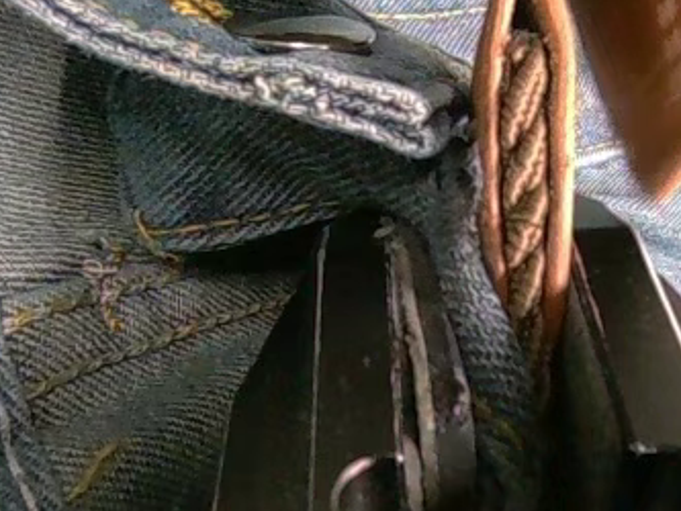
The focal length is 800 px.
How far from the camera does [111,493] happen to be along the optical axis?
0.090 m

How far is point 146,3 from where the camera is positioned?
3.13 inches

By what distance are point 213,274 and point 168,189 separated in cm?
1.3

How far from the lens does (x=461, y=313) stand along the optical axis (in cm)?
7.2

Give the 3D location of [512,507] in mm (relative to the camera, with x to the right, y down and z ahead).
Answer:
(15, 21, 69)

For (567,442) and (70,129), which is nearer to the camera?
(567,442)

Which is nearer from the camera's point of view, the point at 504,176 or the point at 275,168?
the point at 504,176

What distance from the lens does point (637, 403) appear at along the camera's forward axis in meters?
0.061

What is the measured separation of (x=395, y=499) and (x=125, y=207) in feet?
0.198

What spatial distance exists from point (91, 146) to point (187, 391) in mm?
33

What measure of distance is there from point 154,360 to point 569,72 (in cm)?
6.1

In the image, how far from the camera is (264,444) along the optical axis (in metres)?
0.062

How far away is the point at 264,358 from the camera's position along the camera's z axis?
0.222 ft

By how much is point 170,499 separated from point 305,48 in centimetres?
5.2

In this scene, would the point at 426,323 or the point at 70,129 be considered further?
the point at 70,129

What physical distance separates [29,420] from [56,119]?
0.037 metres

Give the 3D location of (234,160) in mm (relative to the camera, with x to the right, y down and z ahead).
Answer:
(-13, -12, 97)

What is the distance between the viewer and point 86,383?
9.4cm

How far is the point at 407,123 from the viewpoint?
7.0 centimetres

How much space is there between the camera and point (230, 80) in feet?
0.241

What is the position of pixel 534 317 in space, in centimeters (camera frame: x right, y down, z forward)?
(1.7, 0.5, 7.0)
